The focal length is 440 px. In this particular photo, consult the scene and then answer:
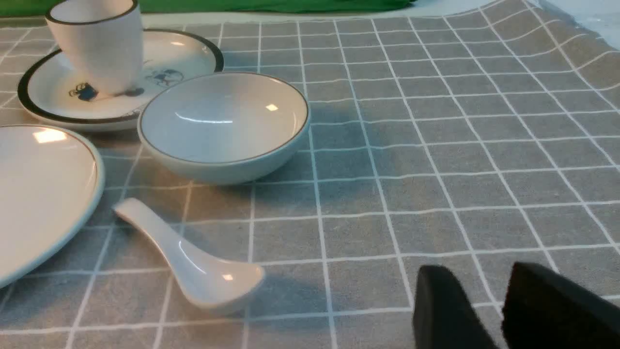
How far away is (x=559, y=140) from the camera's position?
0.370 metres

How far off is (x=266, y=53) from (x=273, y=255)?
285 millimetres

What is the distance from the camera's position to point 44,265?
0.898 ft

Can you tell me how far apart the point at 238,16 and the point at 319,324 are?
0.448 metres

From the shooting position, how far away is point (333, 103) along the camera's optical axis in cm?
41.3

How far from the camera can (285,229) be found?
0.970 feet

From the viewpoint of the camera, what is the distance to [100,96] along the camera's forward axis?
41.3 centimetres

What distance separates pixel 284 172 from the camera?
13.38 inches

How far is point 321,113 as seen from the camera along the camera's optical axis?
1.318 ft

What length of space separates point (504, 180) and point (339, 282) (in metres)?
0.157

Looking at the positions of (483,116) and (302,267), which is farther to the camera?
(483,116)

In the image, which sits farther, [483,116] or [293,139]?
[483,116]

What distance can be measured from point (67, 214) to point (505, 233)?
0.956 ft

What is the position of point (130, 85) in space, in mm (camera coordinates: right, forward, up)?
(-178, 418, 92)

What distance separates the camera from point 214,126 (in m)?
0.374

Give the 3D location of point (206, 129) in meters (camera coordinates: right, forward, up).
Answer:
(-0.095, 0.370, 0.045)

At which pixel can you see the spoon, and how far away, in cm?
(194, 262), 27.1 cm

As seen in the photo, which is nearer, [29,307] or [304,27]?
[29,307]
